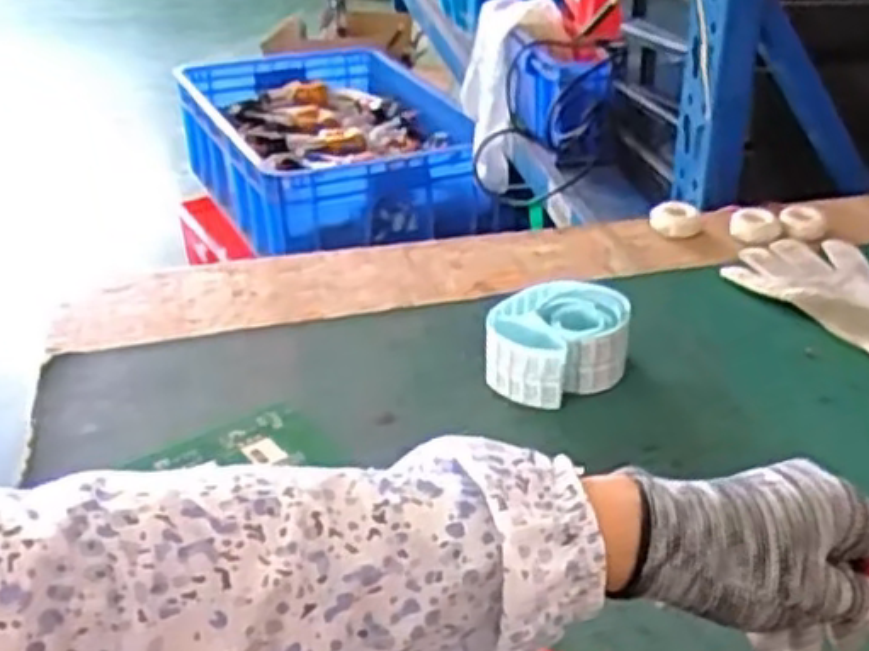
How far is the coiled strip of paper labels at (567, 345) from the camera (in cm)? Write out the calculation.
Opposite edges: (484, 343), (628, 343)
True span ≈ 9.8 cm
Span in the image = 628 - 484 = 144 px
Focal length ≈ 1050 px
Depth = focal length · true span / span in the image = 1050 · 9.8 / 144 = 71.5 cm
